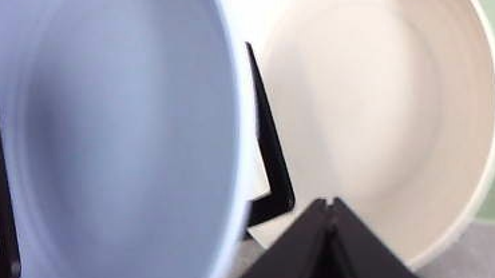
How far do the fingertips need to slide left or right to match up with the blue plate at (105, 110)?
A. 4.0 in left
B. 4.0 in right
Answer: A
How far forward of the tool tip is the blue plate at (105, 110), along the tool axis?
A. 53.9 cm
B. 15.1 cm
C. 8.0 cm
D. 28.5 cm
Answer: B
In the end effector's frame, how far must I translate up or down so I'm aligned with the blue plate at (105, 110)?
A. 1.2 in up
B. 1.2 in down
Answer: B
